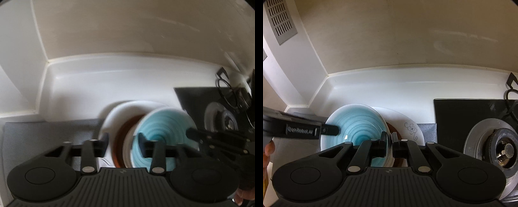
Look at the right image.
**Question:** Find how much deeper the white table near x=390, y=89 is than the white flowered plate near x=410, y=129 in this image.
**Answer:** ~13.1 centimeters

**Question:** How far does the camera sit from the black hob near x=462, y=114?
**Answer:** ~25.3 centimeters

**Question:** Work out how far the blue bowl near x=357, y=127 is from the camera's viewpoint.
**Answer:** ~17.4 centimeters

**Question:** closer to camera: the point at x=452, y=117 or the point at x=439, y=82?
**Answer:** The point at x=452, y=117

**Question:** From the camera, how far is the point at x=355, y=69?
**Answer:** ~37.0 centimeters

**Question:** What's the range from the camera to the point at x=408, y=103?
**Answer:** ~31.5 centimeters

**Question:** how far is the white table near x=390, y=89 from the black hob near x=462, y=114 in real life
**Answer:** ~21.7 centimeters

